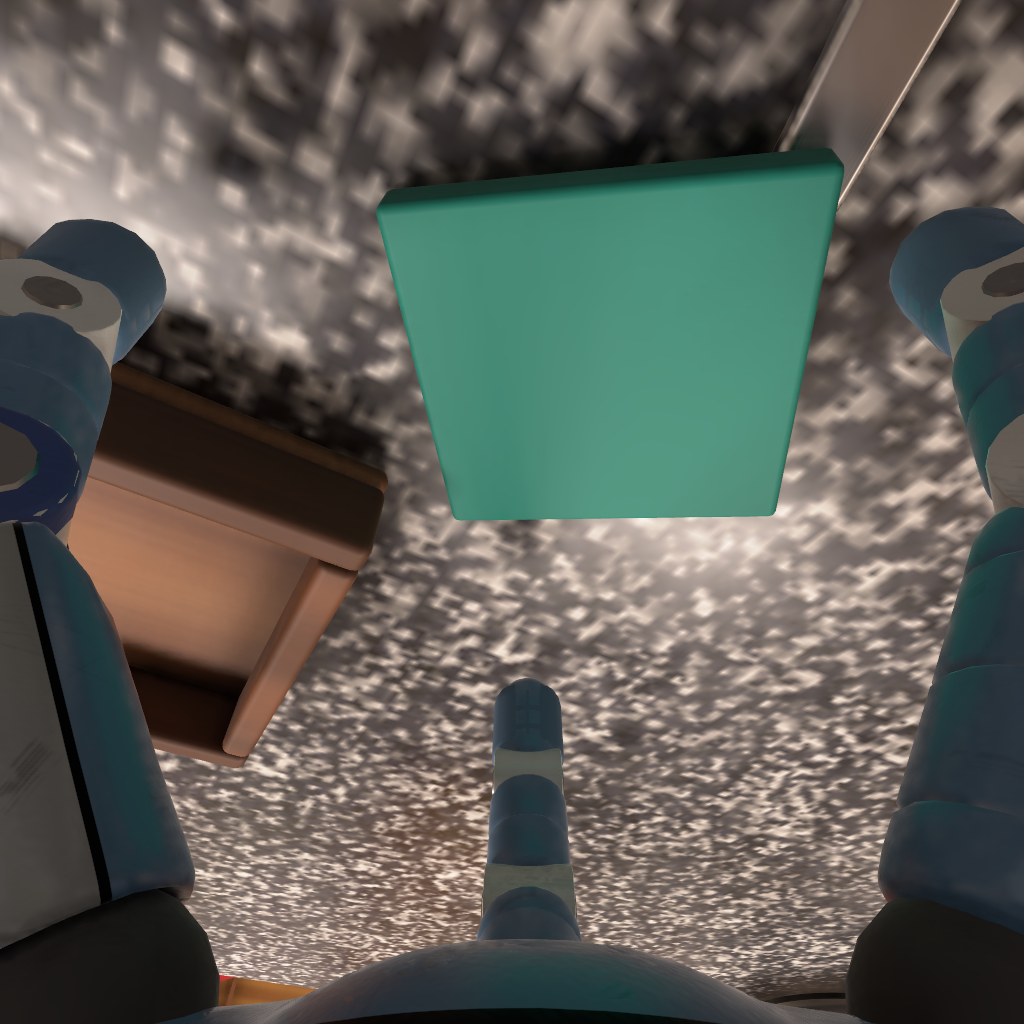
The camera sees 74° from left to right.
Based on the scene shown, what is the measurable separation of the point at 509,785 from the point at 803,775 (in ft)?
0.620

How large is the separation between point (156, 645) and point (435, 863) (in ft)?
0.742

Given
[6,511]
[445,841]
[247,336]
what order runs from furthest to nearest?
[445,841]
[247,336]
[6,511]

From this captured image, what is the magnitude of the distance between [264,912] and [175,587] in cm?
35.0

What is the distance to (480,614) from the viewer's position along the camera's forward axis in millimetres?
216

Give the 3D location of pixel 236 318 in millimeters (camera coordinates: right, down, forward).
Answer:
(-60, -42, 147)

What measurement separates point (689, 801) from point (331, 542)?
235 millimetres

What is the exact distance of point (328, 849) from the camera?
0.363m

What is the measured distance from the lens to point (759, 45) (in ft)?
0.360

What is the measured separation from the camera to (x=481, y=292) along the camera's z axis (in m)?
0.129

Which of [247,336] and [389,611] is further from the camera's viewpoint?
[389,611]

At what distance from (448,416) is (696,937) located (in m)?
0.455

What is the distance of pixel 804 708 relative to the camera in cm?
25.0

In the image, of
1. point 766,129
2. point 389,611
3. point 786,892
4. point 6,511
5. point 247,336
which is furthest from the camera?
point 786,892

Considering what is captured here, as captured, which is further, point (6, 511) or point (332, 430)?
point (332, 430)

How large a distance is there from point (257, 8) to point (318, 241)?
0.038 meters

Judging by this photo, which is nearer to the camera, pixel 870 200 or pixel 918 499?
pixel 870 200

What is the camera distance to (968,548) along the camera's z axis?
18.9cm

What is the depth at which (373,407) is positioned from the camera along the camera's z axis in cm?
16.2

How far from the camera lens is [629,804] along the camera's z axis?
1.024ft

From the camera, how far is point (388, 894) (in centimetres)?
41.2

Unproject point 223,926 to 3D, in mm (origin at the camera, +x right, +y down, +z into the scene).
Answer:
(-202, 290, 470)

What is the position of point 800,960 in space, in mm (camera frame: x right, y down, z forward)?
(209, 324, 486)
